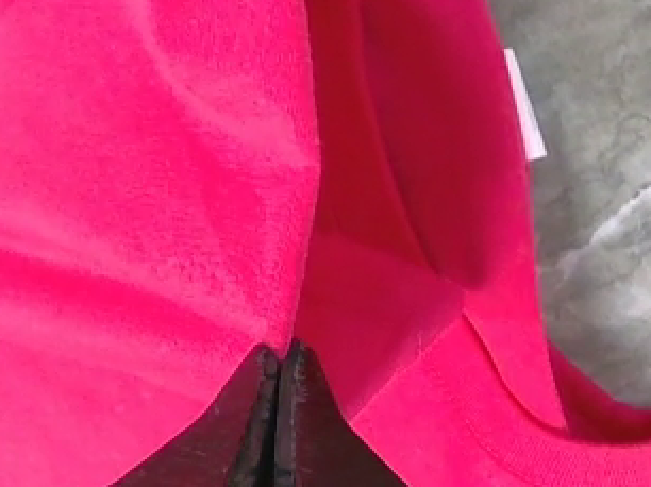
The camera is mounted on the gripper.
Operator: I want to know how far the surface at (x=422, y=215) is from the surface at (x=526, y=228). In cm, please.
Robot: 2.4 centimetres
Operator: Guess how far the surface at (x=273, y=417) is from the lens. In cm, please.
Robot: 10.8 centimetres
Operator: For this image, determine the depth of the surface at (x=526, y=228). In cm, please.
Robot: 19.2 centimetres
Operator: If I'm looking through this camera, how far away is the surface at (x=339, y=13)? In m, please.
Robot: 0.181 metres
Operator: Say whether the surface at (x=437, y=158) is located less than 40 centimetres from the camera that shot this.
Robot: yes
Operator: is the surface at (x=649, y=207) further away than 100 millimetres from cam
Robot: yes
